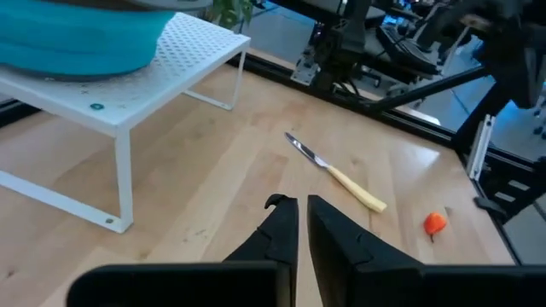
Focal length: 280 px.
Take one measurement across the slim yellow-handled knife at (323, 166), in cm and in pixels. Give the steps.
True size ≈ 18.8 cm
Opposite edges: (291, 143), (383, 210)
Size in pixels = sqrt((383 - 291)^2 + (210 - 143)^2) = 114 px
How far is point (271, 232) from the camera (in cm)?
7.3
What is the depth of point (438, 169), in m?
0.579
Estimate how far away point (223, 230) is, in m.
0.314
